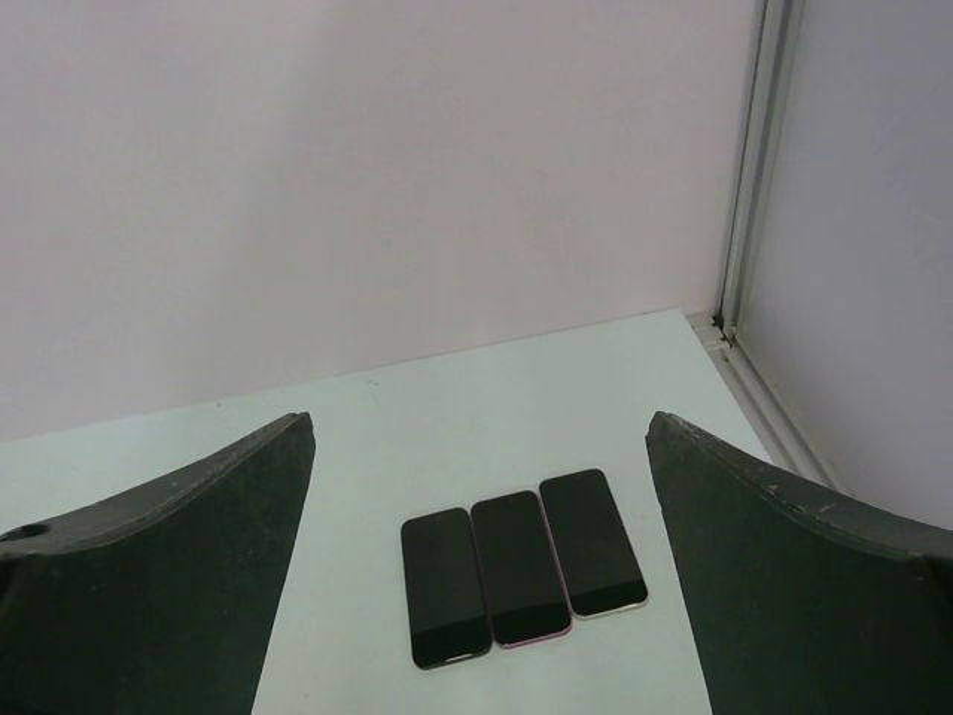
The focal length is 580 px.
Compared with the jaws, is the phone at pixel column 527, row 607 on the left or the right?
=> right
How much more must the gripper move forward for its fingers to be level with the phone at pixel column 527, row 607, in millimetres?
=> 74 millimetres
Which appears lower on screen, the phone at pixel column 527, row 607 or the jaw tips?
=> the phone at pixel column 527, row 607
